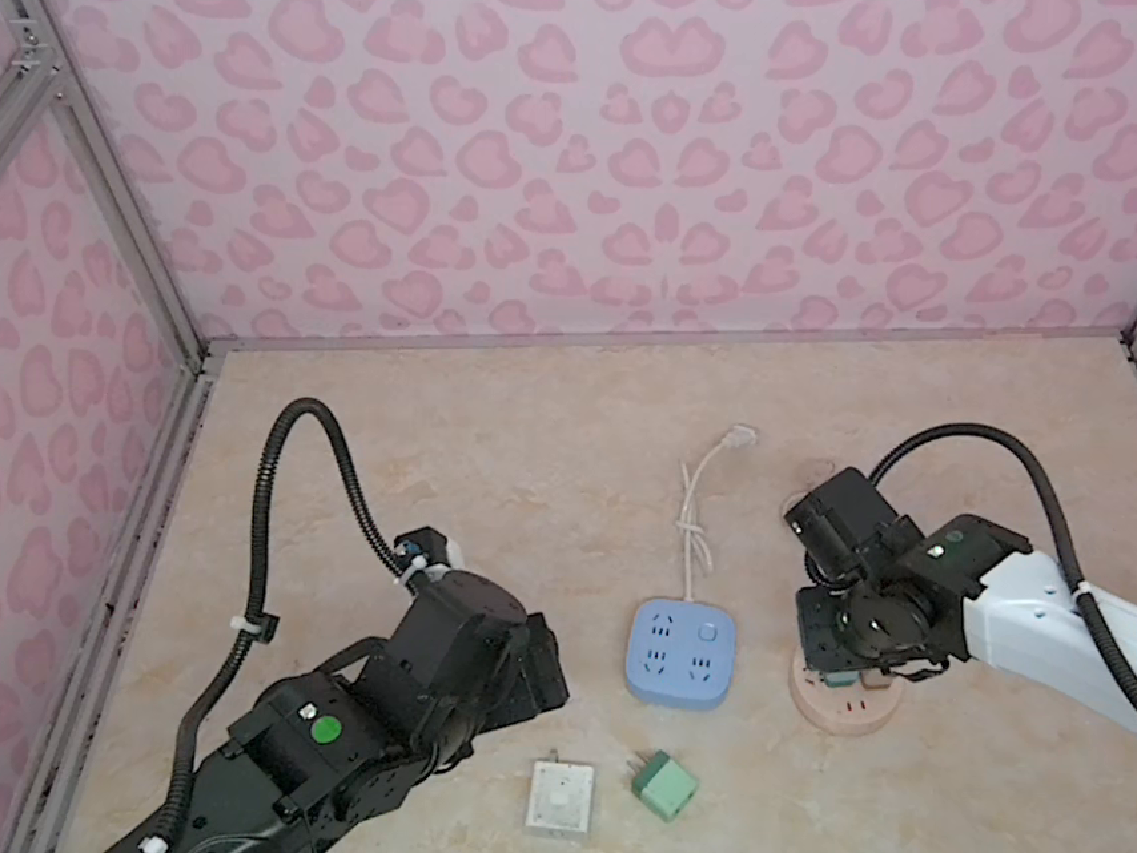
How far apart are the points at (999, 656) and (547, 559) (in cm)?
55.3
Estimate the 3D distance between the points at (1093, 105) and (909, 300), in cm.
29.8
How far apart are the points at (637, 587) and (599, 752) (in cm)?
17.3
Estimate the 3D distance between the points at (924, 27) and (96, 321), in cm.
91.3
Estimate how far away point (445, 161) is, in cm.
107.1
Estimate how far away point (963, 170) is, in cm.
109.2
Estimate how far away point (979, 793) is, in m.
0.877
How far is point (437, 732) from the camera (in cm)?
58.4
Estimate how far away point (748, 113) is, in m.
1.040
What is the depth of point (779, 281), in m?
1.204
